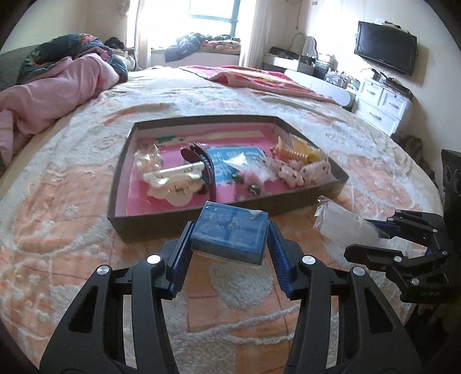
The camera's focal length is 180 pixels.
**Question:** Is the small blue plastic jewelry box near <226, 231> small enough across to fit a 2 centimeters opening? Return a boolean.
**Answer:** False

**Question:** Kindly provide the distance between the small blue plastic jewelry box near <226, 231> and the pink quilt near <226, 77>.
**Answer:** ~79.9 centimeters.

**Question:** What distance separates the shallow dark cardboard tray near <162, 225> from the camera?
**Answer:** ~14.9 centimeters.

